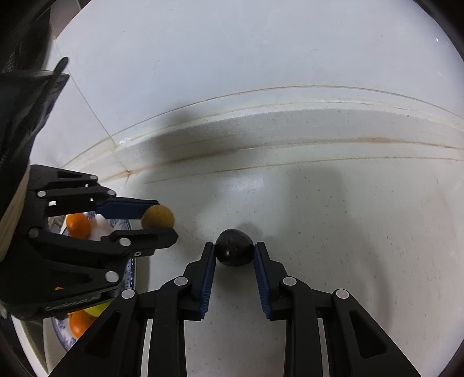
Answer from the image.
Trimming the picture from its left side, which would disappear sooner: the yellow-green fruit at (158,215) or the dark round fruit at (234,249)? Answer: The yellow-green fruit.
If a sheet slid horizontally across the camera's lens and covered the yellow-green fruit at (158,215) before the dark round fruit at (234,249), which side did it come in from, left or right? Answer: Left.
